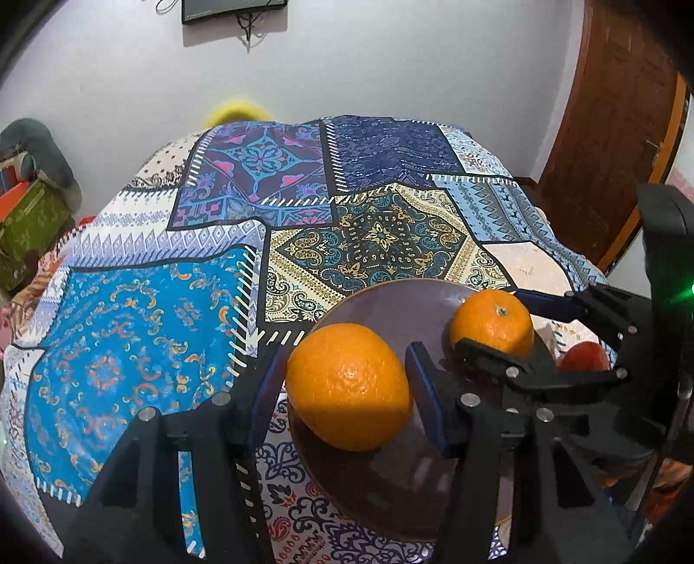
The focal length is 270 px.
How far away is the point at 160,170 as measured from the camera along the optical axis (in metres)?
0.276

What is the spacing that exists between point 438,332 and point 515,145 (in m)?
1.914

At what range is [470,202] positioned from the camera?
0.332 meters

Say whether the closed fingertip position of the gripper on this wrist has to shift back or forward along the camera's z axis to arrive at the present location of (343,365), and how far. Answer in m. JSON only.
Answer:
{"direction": "back", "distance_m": 0.027}

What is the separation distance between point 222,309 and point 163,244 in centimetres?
13.0

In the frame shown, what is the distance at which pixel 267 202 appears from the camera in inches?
11.72

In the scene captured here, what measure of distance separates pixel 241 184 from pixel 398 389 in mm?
292

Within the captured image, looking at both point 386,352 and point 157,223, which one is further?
point 157,223

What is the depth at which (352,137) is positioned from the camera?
399 mm

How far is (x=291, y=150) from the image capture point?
360mm

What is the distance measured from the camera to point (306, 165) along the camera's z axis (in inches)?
13.88

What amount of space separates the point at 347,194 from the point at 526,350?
10.36 inches

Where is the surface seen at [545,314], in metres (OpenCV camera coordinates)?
(0.142, 0.025, 0.153)

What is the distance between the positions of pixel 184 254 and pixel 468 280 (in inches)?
10.99

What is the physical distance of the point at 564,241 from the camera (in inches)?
54.60

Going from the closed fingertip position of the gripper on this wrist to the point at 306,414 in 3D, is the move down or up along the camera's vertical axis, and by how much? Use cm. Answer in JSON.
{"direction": "down", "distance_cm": 2.2}

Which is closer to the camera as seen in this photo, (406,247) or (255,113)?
(406,247)

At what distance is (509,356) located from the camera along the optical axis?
0.119m

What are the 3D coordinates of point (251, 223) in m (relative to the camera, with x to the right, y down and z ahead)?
(-0.099, -0.058, 0.259)

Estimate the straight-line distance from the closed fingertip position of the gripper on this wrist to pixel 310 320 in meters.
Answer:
0.082

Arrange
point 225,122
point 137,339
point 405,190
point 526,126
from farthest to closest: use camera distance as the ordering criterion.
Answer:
1. point 526,126
2. point 225,122
3. point 405,190
4. point 137,339

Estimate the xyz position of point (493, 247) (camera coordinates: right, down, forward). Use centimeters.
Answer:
(17.0, -3.8, 27.9)

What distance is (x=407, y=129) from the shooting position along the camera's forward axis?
0.401 meters

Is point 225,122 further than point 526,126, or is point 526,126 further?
point 526,126

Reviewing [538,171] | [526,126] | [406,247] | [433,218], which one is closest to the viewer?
[406,247]

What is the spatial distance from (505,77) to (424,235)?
157.7cm

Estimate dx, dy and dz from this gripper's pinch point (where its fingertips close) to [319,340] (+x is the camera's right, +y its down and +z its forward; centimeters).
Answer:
(-1.2, -0.8, -1.5)
